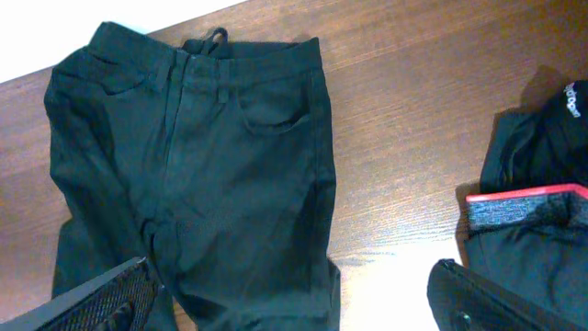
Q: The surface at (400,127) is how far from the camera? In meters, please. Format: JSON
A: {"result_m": 0.422}
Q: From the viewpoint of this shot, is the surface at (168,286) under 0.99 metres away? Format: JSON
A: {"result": true}
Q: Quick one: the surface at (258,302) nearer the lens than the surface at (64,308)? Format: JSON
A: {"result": false}
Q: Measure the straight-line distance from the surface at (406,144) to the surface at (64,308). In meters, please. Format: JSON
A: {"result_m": 0.419}
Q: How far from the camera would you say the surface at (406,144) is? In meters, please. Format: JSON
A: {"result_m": 0.419}
